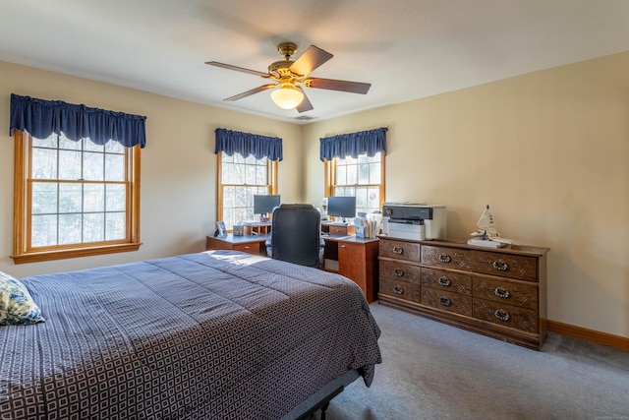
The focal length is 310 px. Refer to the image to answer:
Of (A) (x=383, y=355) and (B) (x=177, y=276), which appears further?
(A) (x=383, y=355)

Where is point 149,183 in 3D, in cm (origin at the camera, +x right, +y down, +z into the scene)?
(-196, -32, 370)

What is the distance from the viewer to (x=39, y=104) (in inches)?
115

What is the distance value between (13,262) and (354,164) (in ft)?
13.3

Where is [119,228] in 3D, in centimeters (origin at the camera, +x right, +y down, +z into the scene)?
(-225, 22, 357)

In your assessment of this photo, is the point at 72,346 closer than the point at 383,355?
Yes

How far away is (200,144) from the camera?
414cm

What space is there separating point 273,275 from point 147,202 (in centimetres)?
245

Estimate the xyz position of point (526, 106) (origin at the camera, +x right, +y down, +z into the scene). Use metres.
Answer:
(2.11, -1.03, 3.09)

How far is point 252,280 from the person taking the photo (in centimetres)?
192

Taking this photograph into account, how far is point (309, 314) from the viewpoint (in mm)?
1604

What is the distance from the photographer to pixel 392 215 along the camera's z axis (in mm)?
3564

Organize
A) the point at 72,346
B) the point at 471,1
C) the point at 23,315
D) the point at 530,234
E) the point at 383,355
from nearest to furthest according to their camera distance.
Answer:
the point at 72,346 < the point at 23,315 < the point at 471,1 < the point at 383,355 < the point at 530,234

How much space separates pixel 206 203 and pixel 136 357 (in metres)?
3.33

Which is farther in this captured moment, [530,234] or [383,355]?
[530,234]

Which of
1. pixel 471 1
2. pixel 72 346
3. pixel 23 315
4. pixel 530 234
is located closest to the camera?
pixel 72 346

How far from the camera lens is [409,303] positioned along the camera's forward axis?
3402 mm

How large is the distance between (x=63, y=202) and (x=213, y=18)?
98.2 inches

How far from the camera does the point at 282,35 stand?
2.40m

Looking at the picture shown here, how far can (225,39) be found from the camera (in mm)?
2473

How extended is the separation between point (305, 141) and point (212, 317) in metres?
4.33

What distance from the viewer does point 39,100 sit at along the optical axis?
9.57 ft

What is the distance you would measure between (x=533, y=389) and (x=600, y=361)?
841 millimetres
